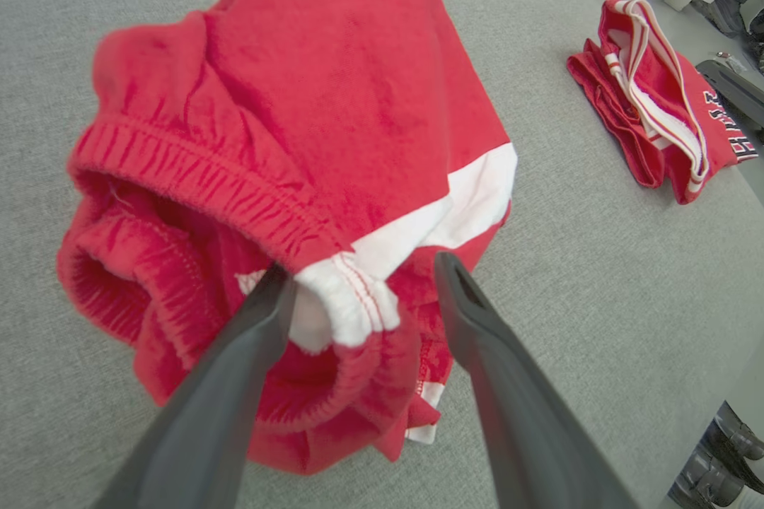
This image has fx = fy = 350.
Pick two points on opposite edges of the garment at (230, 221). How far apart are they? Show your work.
Actual size ~ 14.0 cm
Endpoints: (79, 205), (484, 249)
Apparent size = sqrt((484 - 79)**2 + (249 - 205)**2) = 407 px
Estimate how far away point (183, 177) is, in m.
0.082
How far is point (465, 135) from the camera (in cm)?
17.2
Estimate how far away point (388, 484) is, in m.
0.145
